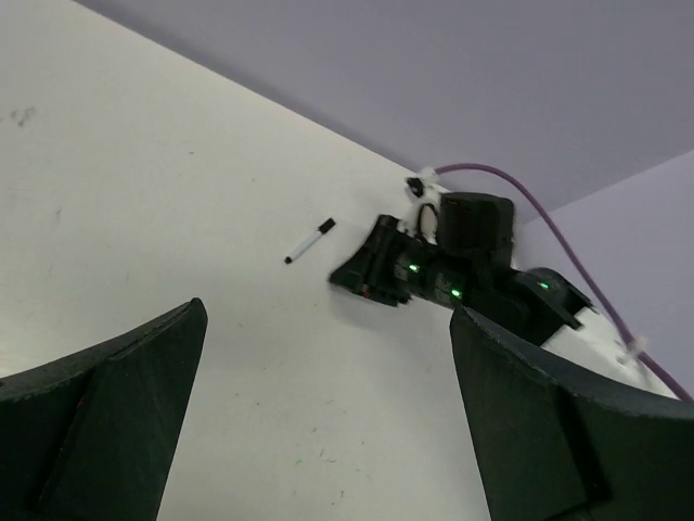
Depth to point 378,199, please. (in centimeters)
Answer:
Around 69.7 centimeters
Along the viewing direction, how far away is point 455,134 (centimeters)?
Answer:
Around 70.3 centimeters
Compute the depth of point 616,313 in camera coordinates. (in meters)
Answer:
Around 0.783 meters
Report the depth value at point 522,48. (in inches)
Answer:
Around 21.7 inches
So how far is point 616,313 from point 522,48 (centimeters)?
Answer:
Around 51.8 centimeters
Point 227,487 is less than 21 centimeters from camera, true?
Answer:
No
